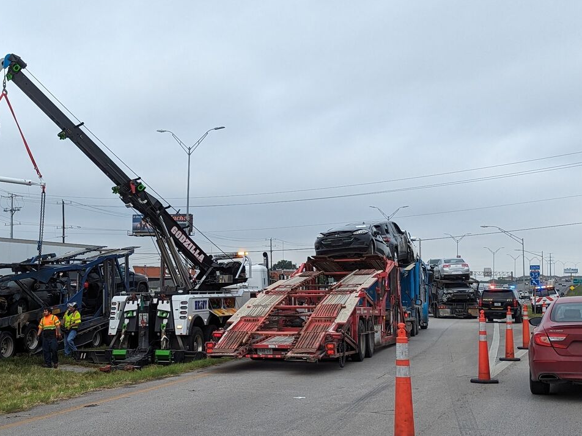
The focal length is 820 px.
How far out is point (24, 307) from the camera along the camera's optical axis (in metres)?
19.3

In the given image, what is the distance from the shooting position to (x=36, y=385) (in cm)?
1347

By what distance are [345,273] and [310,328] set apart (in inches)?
210

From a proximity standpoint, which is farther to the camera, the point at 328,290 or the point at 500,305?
the point at 500,305

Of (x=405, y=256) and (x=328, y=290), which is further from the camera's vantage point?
(x=405, y=256)

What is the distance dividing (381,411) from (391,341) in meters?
10.3

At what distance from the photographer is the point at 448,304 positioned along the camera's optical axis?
4162 centimetres

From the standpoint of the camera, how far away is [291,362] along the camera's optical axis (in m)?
16.7

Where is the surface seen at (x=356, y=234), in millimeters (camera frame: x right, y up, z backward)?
(1622, -441, -21154)

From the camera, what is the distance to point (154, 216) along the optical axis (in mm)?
21230

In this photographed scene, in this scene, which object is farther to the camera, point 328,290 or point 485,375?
point 328,290

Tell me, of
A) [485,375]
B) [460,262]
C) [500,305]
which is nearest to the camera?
[485,375]

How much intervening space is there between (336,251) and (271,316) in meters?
5.33

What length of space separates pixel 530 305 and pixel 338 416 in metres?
25.8

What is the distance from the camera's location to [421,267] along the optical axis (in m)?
27.5

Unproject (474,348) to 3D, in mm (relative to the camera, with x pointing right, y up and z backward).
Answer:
(4449, -3214, -20632)

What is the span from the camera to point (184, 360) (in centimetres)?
1737

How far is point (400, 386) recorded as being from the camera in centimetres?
756

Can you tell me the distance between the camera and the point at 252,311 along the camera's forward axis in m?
16.3

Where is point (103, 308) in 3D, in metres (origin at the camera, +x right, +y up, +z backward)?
(-4.74, -2.29, -20.26)

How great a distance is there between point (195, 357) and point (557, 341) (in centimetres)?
897

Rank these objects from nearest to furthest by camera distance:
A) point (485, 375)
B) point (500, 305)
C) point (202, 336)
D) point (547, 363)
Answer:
point (547, 363), point (485, 375), point (202, 336), point (500, 305)

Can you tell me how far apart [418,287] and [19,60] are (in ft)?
46.2
